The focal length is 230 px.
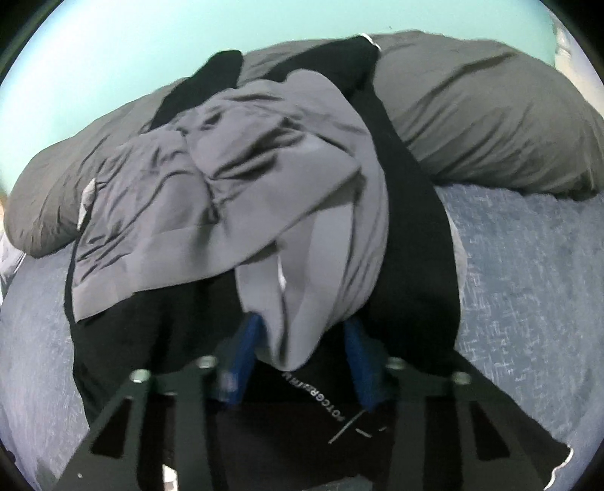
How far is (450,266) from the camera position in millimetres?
120

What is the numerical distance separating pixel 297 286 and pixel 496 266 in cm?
20.6

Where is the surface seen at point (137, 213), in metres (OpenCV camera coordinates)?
(-0.111, -0.032, 0.128)

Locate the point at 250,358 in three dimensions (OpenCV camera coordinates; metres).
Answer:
(-0.022, 0.043, 0.093)

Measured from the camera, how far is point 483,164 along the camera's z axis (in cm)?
20.2

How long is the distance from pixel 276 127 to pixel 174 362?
0.460ft

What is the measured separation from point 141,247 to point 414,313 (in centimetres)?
16.6

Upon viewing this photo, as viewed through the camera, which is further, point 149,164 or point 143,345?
point 149,164

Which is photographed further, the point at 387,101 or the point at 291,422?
the point at 387,101

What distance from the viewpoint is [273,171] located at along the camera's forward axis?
0.108 metres

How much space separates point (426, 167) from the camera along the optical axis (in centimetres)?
21.9

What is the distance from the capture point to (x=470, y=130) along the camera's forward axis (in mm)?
179

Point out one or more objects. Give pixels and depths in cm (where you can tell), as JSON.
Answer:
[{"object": "thin grey garment", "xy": [264, 170], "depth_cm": 10.9}, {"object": "long dark grey pillow", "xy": [491, 125]}, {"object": "black garment", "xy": [412, 264], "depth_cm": 11.7}]

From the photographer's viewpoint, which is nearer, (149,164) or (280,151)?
(280,151)

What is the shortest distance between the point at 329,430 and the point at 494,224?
0.269 m

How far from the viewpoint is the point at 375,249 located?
113 millimetres

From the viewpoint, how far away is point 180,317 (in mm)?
115

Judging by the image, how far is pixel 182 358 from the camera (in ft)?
0.368
